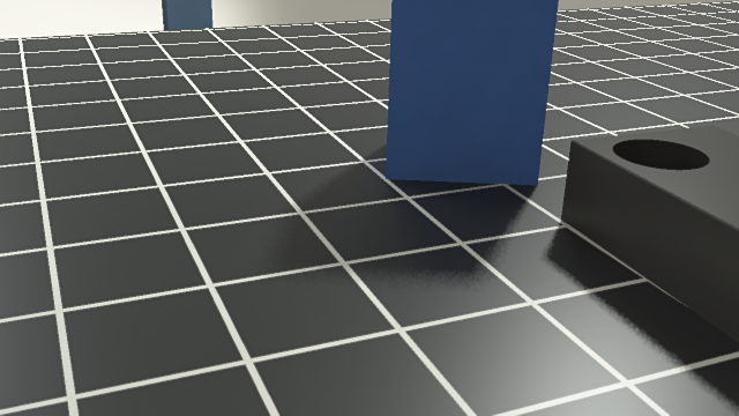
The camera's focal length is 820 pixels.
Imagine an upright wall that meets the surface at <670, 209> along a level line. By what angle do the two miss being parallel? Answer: about 0°
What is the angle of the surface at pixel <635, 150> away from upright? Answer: about 0°
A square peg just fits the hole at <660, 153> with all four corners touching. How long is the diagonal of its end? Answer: about 3.1 centimeters
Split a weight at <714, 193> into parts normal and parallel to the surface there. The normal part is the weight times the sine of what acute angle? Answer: about 90°
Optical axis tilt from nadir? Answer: about 67°
